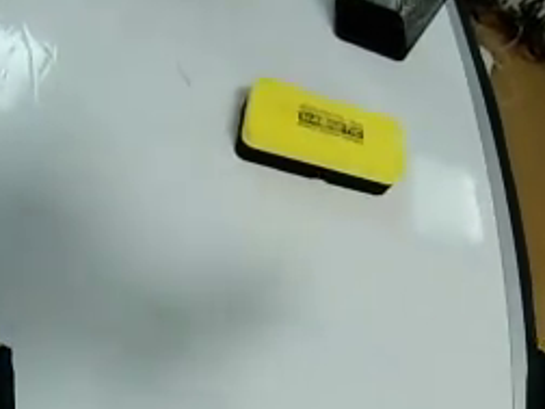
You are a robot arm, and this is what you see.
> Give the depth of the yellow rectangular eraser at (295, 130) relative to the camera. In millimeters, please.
About 281 mm.
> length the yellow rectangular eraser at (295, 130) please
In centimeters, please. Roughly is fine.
around 11 cm
